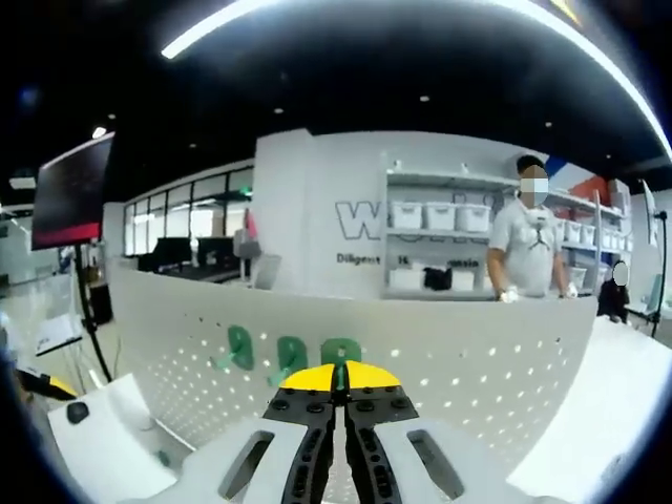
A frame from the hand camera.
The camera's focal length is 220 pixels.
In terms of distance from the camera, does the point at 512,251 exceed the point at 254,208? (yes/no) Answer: no
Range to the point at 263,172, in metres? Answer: 2.67
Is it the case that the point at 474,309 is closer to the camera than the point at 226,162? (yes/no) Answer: yes
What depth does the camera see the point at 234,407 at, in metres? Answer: 0.19
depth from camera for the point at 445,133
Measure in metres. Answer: 2.31
